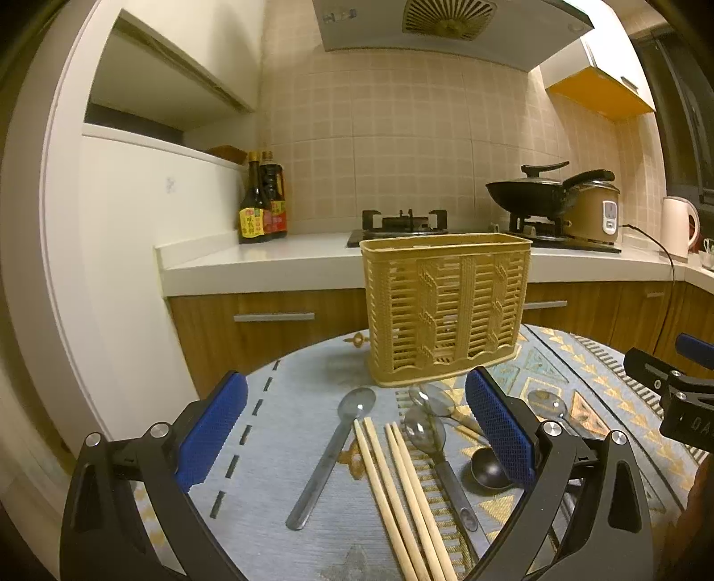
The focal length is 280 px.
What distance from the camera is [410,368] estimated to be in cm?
27.8

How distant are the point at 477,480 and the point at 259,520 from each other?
15.8cm

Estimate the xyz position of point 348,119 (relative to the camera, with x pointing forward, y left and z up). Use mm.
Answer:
(853, 31, 642)

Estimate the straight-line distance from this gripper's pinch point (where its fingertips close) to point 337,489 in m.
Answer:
0.114

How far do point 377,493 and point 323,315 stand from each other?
0.310m

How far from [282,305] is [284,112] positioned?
2.707 ft

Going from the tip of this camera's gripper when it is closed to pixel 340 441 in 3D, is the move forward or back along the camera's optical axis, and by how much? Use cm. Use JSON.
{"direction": "forward", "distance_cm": 8.3}

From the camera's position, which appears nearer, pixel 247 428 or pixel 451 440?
pixel 451 440

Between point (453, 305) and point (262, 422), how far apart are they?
21.9 cm

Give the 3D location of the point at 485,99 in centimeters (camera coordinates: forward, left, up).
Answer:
(80.3, -51.7, 78.8)

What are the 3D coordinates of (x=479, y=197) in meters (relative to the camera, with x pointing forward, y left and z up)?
(0.927, -0.468, 0.376)

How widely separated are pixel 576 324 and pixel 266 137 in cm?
112.4

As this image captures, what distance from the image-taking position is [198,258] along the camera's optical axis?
1.739ft

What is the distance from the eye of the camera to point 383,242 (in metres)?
0.301

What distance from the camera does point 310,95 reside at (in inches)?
32.27

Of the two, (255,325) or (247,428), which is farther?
(255,325)

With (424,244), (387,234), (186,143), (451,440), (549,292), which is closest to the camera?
(451,440)

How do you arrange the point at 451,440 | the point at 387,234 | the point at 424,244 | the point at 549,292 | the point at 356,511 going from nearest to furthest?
1. the point at 356,511
2. the point at 451,440
3. the point at 424,244
4. the point at 549,292
5. the point at 387,234

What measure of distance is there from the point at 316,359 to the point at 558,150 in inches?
50.69

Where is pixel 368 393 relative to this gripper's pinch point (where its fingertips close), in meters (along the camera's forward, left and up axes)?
(0.145, -0.012, -0.066)

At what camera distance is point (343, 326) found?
17.64 inches

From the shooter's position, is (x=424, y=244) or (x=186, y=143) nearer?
(x=424, y=244)

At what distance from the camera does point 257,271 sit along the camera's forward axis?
0.410 m

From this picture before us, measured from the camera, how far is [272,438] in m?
0.217

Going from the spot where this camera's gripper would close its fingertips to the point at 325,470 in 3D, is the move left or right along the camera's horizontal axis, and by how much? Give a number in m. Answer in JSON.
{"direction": "left", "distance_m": 0.024}

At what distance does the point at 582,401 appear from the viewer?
0.200 m

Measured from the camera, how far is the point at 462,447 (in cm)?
19.1
